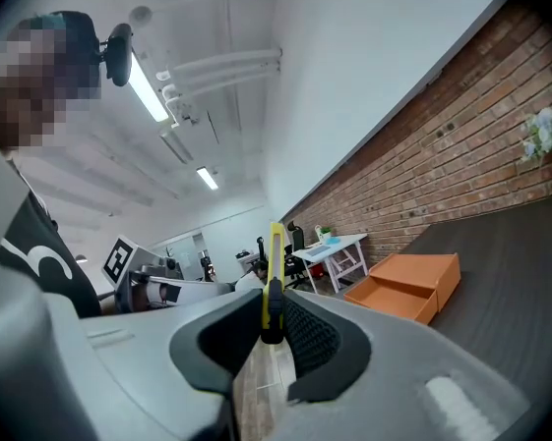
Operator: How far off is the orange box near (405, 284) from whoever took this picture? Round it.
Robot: about 0.30 m
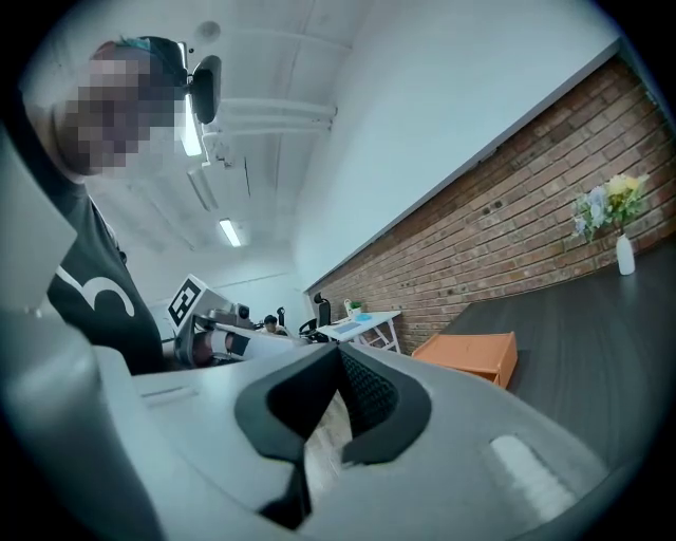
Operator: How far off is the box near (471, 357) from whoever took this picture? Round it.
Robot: about 0.27 m
